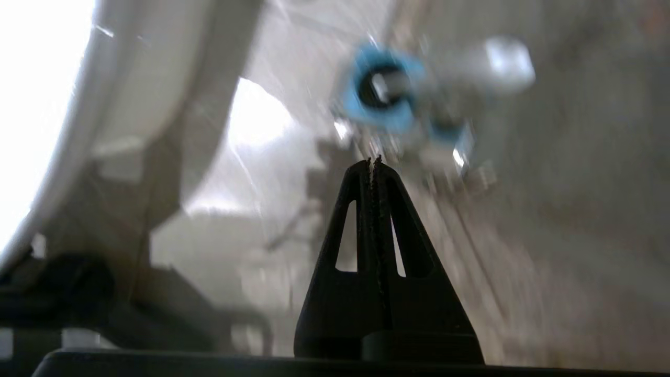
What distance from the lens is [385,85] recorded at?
476 mm

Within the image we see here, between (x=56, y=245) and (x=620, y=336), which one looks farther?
(x=620, y=336)

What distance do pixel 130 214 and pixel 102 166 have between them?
0.330 feet

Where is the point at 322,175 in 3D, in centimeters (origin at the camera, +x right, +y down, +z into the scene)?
(-2.8, -2.3, 66.5)

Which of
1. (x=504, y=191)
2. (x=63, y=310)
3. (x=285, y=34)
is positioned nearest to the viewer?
(x=63, y=310)

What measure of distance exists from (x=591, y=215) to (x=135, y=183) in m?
0.972

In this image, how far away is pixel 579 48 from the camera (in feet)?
2.239

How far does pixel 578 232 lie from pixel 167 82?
0.914 metres

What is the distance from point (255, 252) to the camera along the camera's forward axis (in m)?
0.668

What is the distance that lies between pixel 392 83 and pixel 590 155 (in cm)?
54.6

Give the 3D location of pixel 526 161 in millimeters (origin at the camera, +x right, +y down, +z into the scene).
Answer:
(404, -56, 708)

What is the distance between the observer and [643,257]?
32.02 inches

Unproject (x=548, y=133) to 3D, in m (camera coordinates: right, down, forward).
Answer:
(0.448, -0.113, 0.703)

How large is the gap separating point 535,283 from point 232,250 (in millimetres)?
686

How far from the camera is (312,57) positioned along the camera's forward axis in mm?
621

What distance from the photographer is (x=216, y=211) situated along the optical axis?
643 millimetres

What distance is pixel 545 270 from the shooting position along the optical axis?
77.3 cm

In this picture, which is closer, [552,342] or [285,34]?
[285,34]

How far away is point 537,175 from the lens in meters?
0.718

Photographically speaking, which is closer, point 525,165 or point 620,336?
point 525,165

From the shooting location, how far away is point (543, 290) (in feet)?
2.563

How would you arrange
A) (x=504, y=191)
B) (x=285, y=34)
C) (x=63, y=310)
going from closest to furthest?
(x=63, y=310), (x=285, y=34), (x=504, y=191)

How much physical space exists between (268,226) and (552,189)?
24.27 inches
